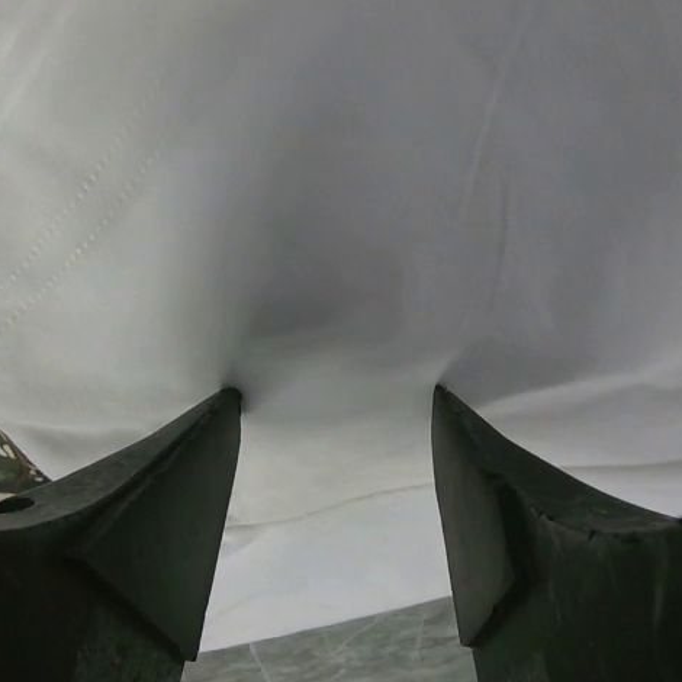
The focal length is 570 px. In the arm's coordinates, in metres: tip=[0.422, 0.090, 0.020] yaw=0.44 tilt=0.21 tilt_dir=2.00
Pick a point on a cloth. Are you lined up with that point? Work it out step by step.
Cloth: at (331, 200)
Spot straight below the gripper: (334, 391)
Gap right in the image ≈ 0.000 m
Gap up in the image ≈ 0.055 m
Image right, in the arm's axes = (cos(yaw), sin(yaw)) = (cos(0.44), sin(0.44)) = (0.905, 0.426)
Image up, in the arm's axes = (-sin(yaw), cos(yaw)) = (-0.426, 0.905)
Move = gap right × image right + gap up × image up = 0.000 × (0.905, 0.426) + 0.055 × (-0.426, 0.905) = (-0.023, 0.050) m
Goal = tip + move = (0.422, 0.090) + (-0.023, 0.050) = (0.399, 0.140) m
Length of the move = √((-0.023)² + 0.050²) = 0.055 m
Lined up (within 0.02 m)? 0.055 ≥ 0.02, so no
